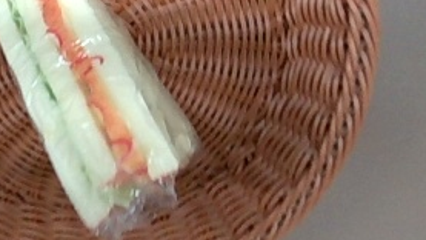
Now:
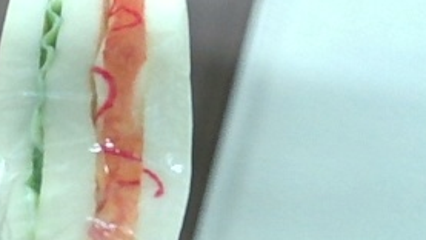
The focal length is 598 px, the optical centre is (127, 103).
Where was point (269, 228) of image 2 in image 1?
out of view
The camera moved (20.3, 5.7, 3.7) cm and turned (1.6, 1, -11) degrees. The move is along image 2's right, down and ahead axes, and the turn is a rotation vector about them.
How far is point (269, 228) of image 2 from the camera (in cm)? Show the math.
Same point in image 1: out of view, so can't triangulate
Depth by eye ~ 33.8 cm
